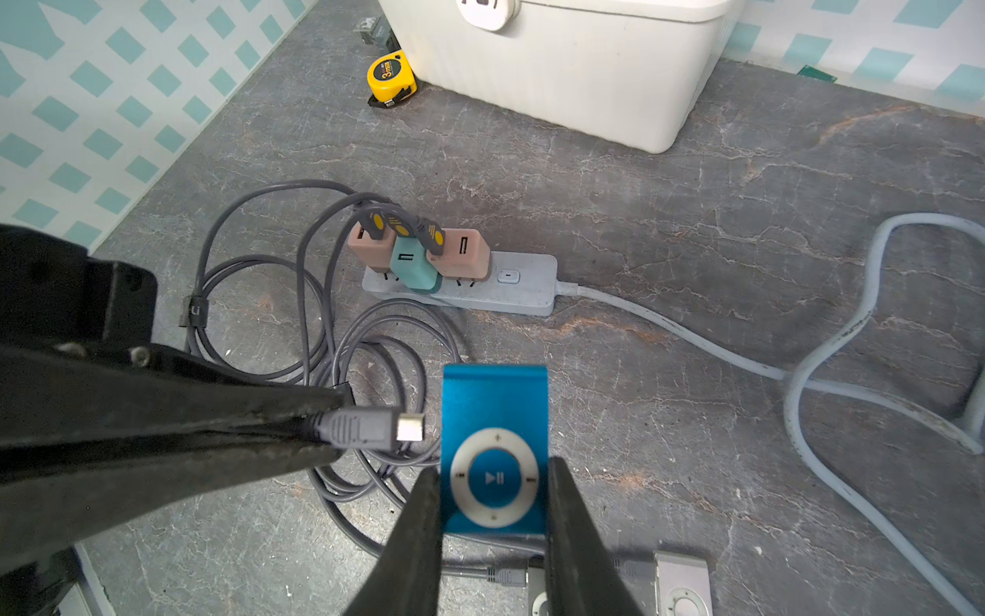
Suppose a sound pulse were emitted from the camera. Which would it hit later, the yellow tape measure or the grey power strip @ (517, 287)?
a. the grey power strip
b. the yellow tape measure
b
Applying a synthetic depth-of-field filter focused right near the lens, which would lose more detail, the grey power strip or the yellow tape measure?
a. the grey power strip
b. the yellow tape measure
b
